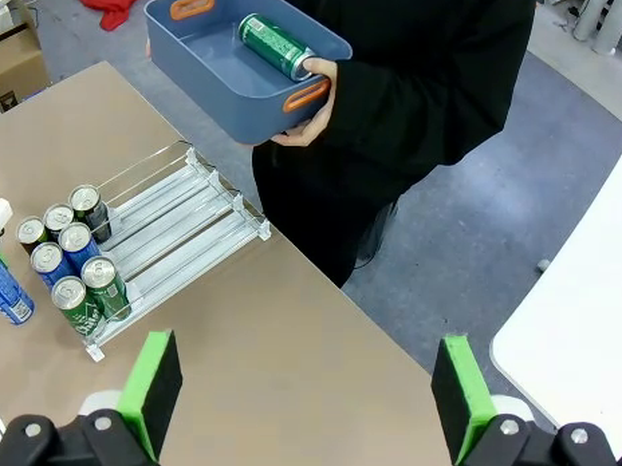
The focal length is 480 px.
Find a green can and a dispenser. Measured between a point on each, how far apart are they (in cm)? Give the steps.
Green can: at (274, 46), depth ≈ 69.2 cm
Dispenser: at (182, 229), depth ≈ 85.8 cm
Difference in the image plane ≈ 32.8 cm
Depth difference = 85.8 − 69.2 = 16.6 cm
Total distance = √(difference in the image plane² + depth difference²) = √(32.8² + 16.6²) = 36.8 cm
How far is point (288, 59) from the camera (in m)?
0.683
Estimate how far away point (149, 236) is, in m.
0.841
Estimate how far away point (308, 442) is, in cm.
67.0
